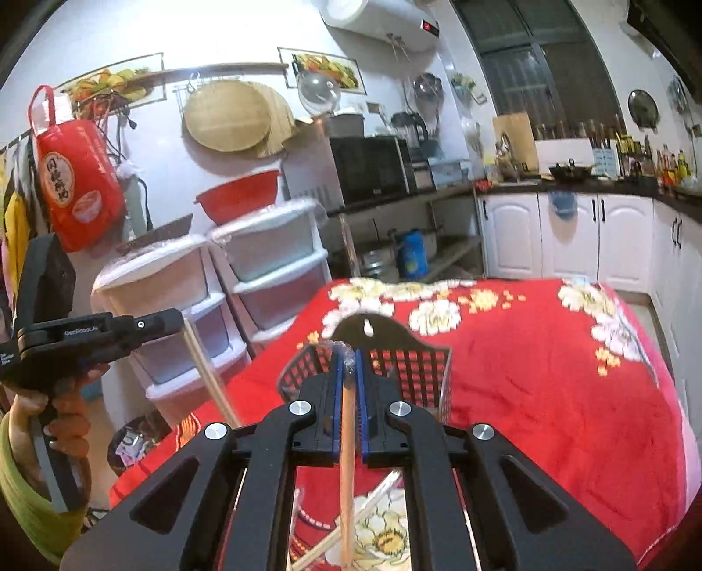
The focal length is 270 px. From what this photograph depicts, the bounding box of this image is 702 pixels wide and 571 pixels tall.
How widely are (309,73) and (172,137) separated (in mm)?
791

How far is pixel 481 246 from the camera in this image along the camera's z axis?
65.29 inches

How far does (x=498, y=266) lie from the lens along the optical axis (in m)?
1.665

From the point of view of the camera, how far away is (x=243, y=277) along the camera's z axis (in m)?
0.730

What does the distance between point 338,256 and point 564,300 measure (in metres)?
0.830

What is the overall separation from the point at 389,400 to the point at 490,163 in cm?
228.1

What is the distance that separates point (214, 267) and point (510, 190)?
1643 millimetres

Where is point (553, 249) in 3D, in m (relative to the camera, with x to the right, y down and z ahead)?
(1.277, -0.246, 1.305)

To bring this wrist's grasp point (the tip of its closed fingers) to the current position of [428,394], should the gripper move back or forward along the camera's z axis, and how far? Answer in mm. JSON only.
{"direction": "forward", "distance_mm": 151}

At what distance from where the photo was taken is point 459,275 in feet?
4.820

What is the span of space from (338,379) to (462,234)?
1.883 metres

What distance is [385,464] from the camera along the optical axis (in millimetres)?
65

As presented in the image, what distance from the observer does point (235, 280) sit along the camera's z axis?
728 millimetres

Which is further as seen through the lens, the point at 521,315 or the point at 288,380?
the point at 521,315

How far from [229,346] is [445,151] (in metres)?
1.949

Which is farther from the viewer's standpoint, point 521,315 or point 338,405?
point 521,315

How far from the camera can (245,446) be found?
6.8 cm

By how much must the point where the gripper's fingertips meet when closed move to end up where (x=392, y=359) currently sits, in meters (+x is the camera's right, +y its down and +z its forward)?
(0.046, 0.040, 0.155)

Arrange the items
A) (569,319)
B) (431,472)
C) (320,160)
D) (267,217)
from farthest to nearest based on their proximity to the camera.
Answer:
(320,160)
(267,217)
(569,319)
(431,472)

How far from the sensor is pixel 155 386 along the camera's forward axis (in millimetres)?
575

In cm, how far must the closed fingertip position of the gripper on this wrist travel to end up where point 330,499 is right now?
21.4

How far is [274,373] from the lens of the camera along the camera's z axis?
48.9 centimetres

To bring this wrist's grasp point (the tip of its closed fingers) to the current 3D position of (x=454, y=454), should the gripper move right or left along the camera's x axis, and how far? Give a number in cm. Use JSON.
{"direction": "right", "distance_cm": 3.0}

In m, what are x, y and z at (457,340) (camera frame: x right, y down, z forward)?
(0.186, 0.088, 0.428)

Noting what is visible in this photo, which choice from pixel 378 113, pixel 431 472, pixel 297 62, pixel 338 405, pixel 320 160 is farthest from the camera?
pixel 378 113

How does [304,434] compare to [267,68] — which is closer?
[304,434]

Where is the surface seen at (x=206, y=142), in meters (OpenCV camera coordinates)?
(-0.535, -0.553, 0.803)
